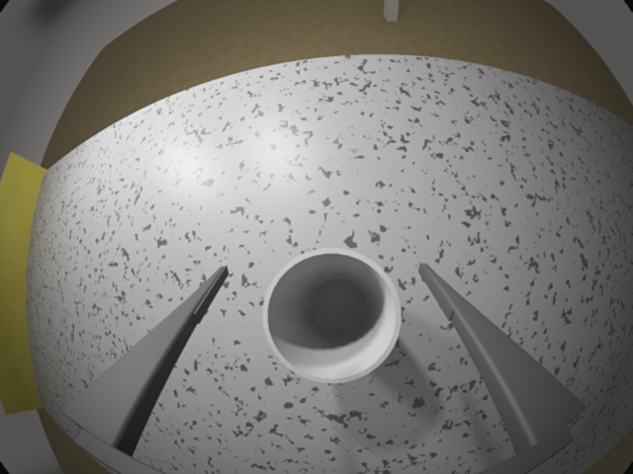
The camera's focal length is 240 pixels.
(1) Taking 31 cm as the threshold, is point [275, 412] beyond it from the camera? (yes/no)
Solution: no
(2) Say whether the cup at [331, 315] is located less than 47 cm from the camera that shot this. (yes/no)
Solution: yes
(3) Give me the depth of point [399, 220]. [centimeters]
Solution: roughly 21.8 cm
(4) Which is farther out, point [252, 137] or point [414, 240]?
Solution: point [252, 137]
